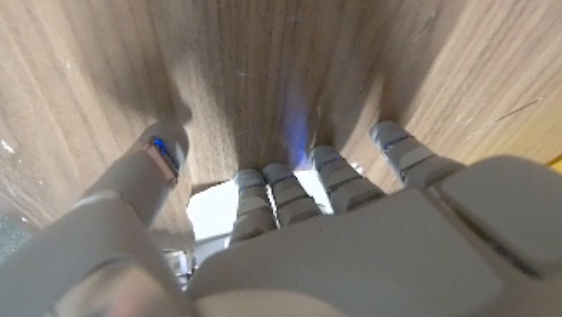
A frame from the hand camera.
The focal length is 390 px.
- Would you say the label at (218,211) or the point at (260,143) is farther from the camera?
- The label at (218,211)
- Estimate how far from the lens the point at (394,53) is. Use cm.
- ~13.2 cm
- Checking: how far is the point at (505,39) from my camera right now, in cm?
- ~13.5 cm
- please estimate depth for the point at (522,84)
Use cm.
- ~15.6 cm
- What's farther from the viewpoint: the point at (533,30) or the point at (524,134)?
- The point at (524,134)
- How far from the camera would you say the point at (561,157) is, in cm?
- ~20.5 cm
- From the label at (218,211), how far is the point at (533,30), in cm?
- ~14.4 cm
